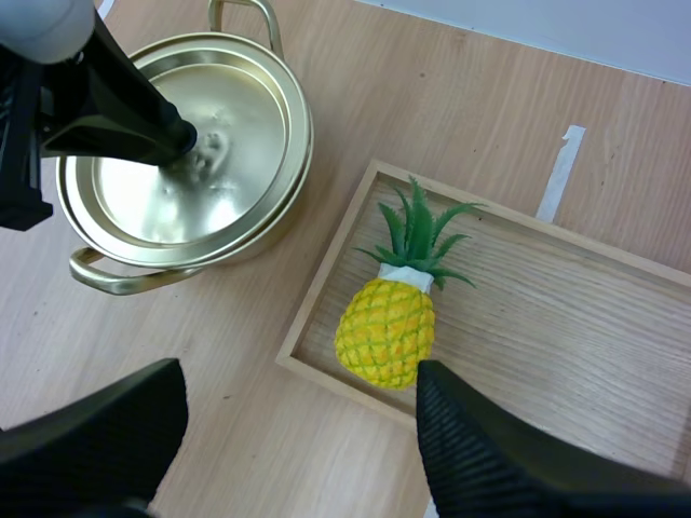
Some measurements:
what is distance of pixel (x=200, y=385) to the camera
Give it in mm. It's 307mm away.
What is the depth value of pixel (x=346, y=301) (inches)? Somewhere near 12in.
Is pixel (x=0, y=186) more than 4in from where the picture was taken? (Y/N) Y
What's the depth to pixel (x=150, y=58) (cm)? About 29cm from the camera.
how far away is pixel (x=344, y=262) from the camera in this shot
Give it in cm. Roughly 31cm from the viewpoint.
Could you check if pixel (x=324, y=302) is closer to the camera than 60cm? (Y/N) Y
